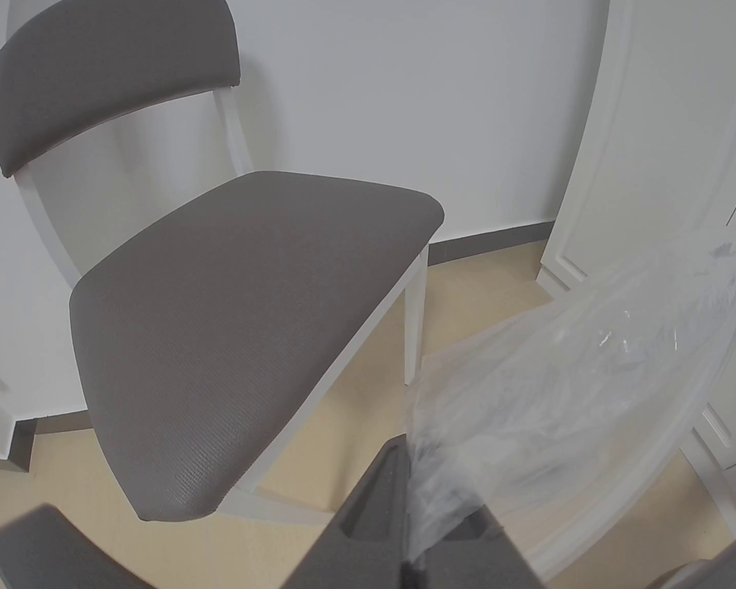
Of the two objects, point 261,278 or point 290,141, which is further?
point 290,141

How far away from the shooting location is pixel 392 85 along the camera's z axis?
0.51 metres

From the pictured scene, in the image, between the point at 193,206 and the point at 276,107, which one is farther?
the point at 276,107

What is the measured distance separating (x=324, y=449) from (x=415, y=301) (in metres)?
0.36

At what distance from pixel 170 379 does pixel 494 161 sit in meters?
0.87

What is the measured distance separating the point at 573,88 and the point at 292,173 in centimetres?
89.9

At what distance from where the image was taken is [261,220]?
285 mm

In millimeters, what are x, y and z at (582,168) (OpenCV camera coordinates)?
(530, -330, 504)

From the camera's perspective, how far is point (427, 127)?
1.938 feet

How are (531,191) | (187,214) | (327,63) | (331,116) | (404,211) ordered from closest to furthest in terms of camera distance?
(404,211) < (187,214) < (327,63) < (331,116) < (531,191)

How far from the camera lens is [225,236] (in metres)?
0.27

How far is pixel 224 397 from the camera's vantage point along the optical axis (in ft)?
0.45

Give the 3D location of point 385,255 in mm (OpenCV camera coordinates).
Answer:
(14, -33, 223)

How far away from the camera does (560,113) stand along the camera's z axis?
2.018 ft

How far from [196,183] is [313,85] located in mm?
327

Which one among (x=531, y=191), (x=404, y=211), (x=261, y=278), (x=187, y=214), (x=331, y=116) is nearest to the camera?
(x=261, y=278)

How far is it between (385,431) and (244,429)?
0.46 m

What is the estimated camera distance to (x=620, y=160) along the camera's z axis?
1.295 feet

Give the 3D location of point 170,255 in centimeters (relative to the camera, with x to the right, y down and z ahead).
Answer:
(-21.4, -4.2, 25.6)

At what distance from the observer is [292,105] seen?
0.49 m

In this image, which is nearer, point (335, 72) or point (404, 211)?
point (404, 211)

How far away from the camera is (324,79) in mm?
471

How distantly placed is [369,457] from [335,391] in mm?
173
